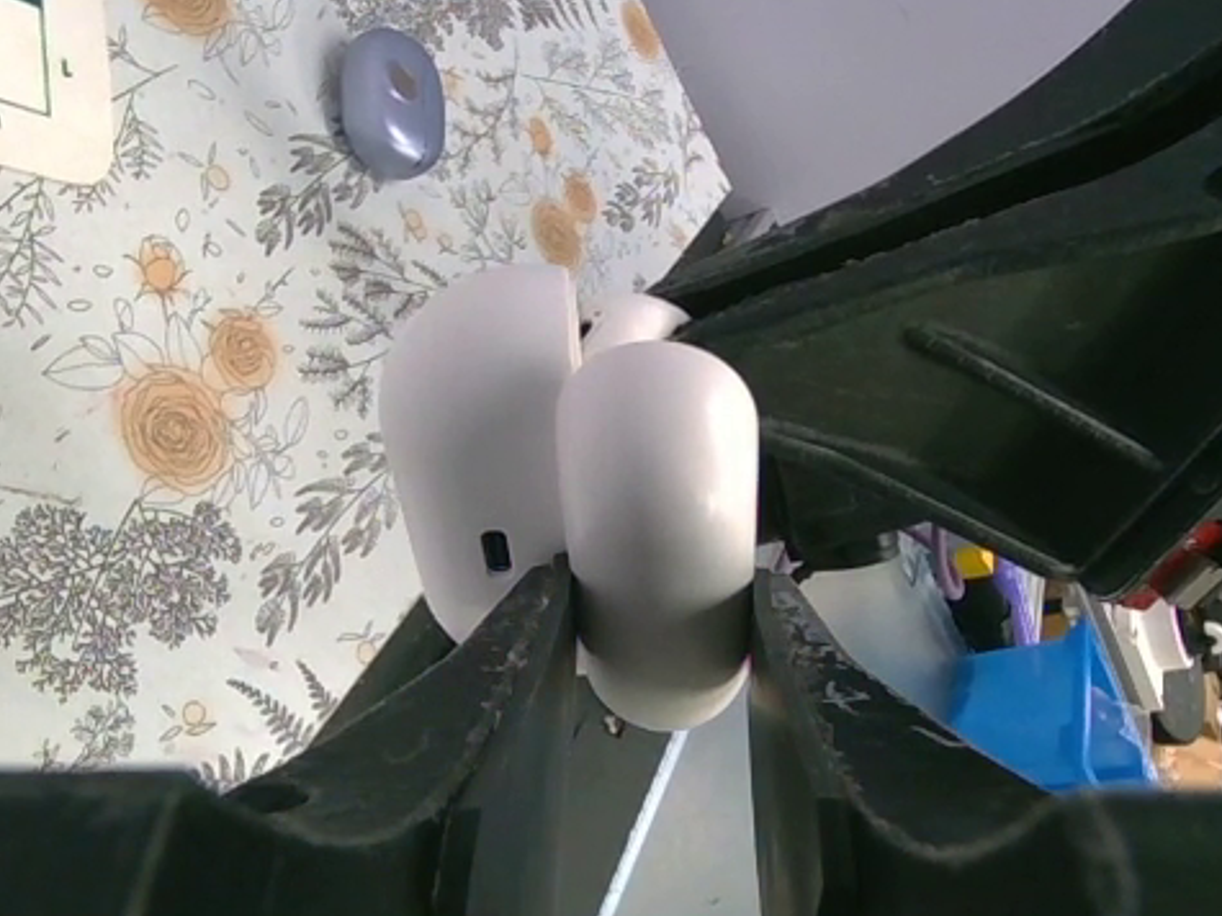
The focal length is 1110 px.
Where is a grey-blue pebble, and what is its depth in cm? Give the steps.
Location: (392, 78)
Endpoints: (393, 29), (393, 178)
Size in pixels = 178 - 29 = 149 px
Real size: about 6.2 cm
Distance = focal length * real size / size in pixels = 1110 * 6.2 / 149 = 46.2 cm
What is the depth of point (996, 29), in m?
0.702
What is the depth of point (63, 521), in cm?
31.7
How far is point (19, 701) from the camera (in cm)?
29.5
